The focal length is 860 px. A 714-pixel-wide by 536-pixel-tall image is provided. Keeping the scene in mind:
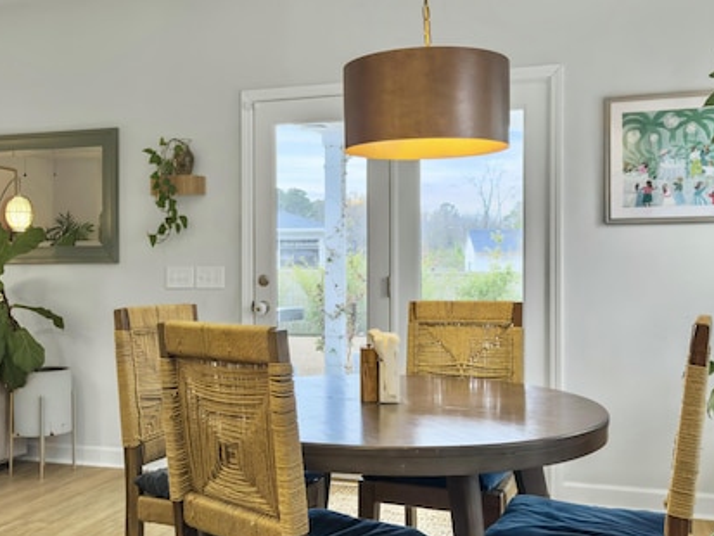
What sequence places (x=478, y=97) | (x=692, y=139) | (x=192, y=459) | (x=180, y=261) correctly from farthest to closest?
(x=180, y=261), (x=692, y=139), (x=478, y=97), (x=192, y=459)

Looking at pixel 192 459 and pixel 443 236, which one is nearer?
pixel 192 459

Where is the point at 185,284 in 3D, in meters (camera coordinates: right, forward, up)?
(-0.96, 4.79, -0.09)

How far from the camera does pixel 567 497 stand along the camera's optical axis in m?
4.19

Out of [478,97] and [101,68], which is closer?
[478,97]

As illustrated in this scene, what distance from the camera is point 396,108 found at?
2307 millimetres

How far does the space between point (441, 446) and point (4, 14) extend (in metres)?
4.45

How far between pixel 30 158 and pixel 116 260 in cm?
87

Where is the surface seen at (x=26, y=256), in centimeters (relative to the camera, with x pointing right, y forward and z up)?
(-199, 510, 7)

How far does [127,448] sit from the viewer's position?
2607mm

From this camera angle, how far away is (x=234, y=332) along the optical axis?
1.74 meters

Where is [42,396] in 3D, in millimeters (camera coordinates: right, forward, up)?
(-1732, 4681, -710)

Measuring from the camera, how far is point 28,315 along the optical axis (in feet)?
16.8

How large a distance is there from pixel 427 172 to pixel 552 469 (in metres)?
1.57

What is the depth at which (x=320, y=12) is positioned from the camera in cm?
455

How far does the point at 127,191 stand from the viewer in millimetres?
4911

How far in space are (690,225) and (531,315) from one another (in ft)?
2.71

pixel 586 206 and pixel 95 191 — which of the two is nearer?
pixel 586 206

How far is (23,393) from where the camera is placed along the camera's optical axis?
15.4 feet

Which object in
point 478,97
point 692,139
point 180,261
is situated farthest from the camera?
point 180,261

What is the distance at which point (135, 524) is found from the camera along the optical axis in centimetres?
258

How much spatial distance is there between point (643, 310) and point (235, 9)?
2.64 m

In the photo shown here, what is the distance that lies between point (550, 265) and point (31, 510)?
2.72m
